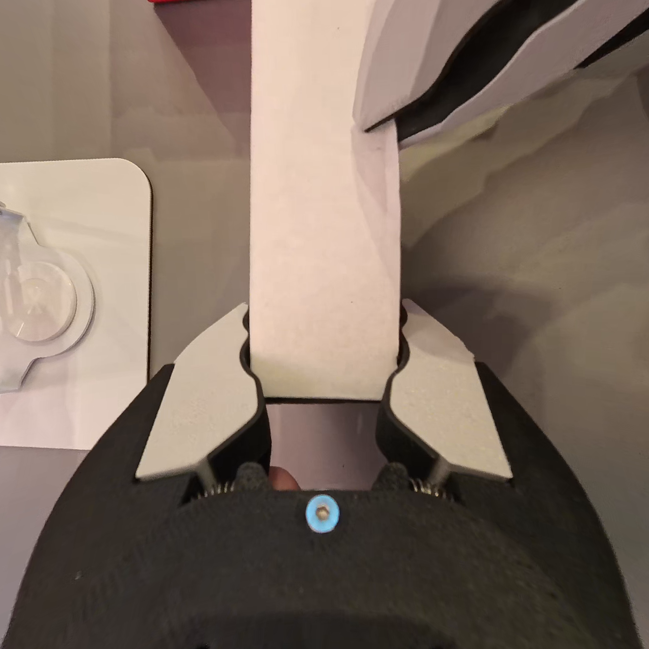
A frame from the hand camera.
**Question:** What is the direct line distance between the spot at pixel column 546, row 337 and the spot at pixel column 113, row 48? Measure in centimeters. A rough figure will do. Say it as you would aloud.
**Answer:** Forty centimetres.

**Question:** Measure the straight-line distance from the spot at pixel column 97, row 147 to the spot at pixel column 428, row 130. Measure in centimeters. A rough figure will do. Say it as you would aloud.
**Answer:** Twenty-seven centimetres.

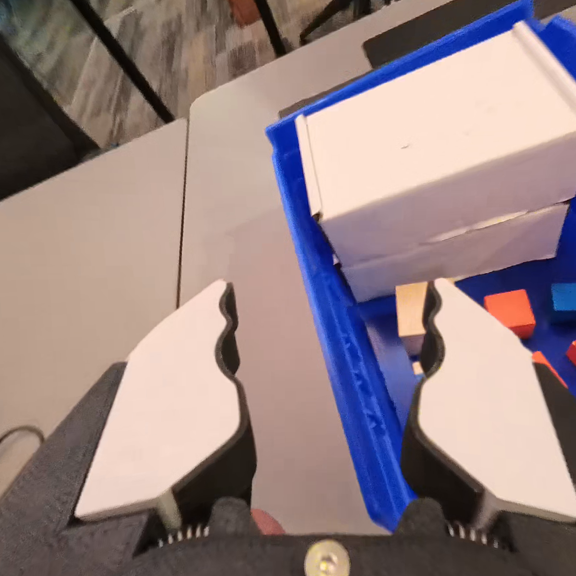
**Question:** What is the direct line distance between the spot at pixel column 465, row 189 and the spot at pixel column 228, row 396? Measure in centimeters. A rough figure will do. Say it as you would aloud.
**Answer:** Nineteen centimetres.

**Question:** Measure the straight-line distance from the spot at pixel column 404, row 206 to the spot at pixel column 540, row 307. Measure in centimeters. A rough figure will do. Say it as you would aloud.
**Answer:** Thirteen centimetres.

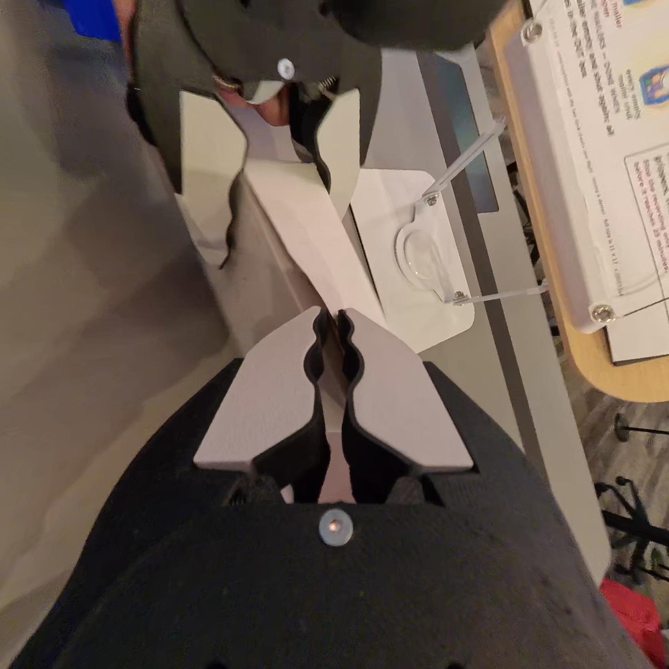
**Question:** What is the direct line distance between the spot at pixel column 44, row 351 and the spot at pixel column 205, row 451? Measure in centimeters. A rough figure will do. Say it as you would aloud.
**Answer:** Nineteen centimetres.

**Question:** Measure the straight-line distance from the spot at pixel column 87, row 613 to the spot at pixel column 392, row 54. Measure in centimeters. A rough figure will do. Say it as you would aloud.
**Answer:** Fifty-six centimetres.

